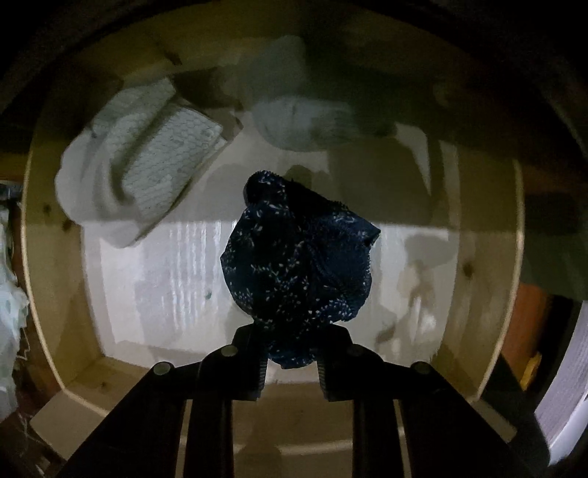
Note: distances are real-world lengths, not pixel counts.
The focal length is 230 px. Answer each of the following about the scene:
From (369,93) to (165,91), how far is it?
140 millimetres

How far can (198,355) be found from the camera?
150mm

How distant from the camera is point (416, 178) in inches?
5.71

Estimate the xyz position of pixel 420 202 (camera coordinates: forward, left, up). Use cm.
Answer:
(14.8, -9.5, 3.5)

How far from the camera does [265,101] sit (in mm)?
131

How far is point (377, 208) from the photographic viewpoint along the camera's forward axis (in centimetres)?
14.6

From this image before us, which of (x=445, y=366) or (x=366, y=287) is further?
(x=445, y=366)

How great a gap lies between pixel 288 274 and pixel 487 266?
16.3 centimetres

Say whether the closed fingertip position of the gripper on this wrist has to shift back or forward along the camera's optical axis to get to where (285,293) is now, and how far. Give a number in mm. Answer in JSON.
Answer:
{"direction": "back", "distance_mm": 44}

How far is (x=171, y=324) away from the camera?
0.477ft

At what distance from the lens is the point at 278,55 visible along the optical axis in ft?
0.410

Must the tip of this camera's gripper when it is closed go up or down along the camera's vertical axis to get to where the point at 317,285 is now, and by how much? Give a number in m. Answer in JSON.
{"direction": "up", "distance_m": 0.021}

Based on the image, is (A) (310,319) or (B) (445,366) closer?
(A) (310,319)

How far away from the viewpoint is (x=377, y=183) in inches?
5.67

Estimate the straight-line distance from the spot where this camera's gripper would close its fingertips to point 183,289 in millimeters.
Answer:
77

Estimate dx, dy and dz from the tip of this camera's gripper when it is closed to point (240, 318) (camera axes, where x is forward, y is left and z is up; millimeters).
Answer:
(19, 36, -13)

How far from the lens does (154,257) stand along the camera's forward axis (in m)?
0.139

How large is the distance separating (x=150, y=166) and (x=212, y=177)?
0.140 ft

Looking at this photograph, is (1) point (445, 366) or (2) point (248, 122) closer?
(2) point (248, 122)

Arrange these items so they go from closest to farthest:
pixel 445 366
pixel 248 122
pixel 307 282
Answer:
pixel 307 282
pixel 248 122
pixel 445 366

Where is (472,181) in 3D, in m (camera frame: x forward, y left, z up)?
(0.143, -0.155, 0.059)

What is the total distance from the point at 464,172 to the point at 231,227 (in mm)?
194

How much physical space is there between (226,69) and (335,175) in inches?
4.59

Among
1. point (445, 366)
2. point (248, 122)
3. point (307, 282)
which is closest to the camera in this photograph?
point (307, 282)

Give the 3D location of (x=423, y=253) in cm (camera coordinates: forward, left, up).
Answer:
(15.3, -10.0, -0.3)

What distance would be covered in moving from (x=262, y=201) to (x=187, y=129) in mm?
74

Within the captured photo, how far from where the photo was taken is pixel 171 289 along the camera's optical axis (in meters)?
0.143
